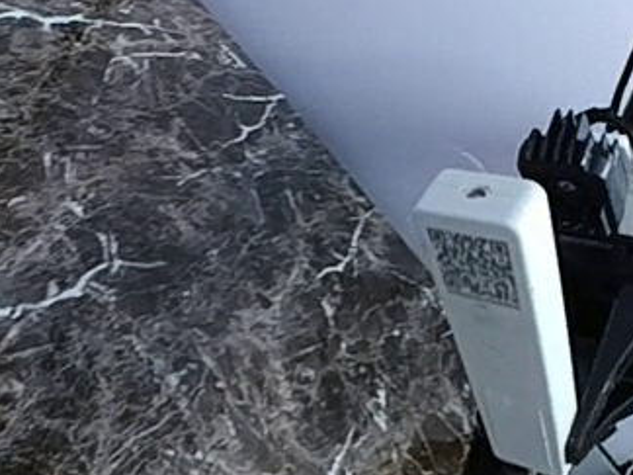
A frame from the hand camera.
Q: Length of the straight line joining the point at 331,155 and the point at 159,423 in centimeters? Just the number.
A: 46.1
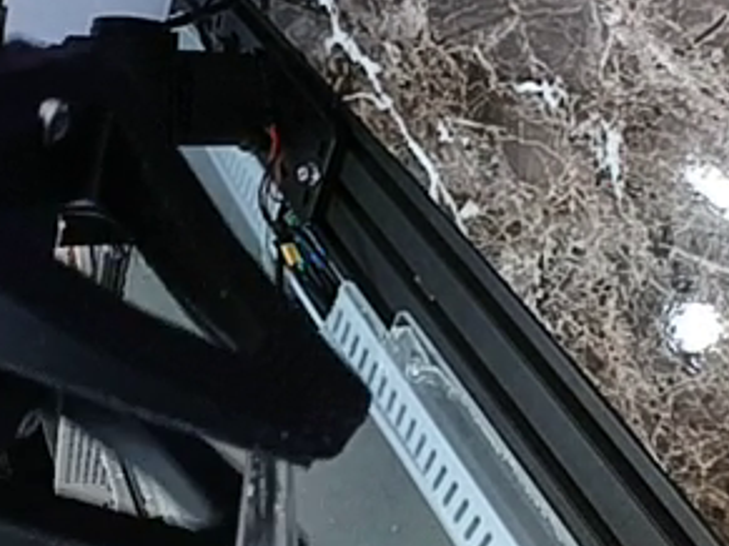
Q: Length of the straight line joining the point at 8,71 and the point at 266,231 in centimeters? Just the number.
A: 45.3
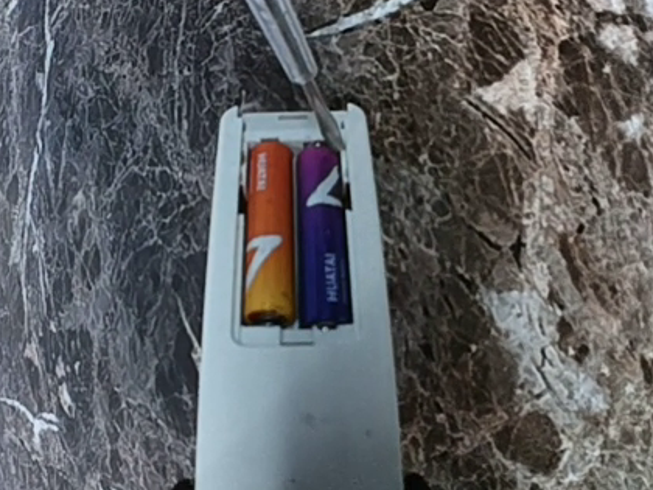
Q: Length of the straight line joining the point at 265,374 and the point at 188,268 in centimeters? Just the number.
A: 9.1
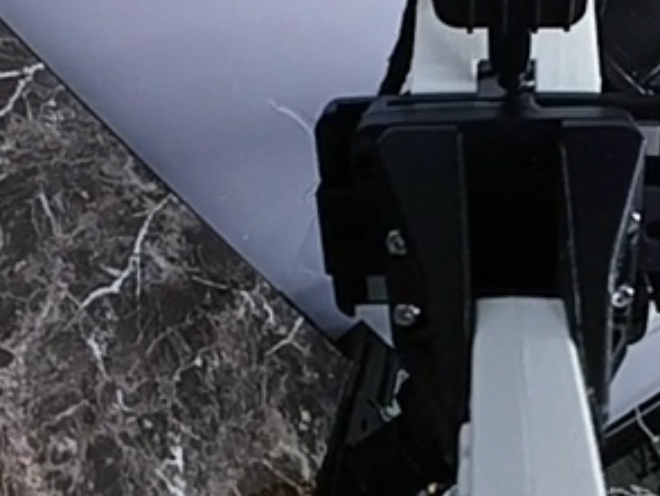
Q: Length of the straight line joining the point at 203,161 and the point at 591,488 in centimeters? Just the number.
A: 70.1
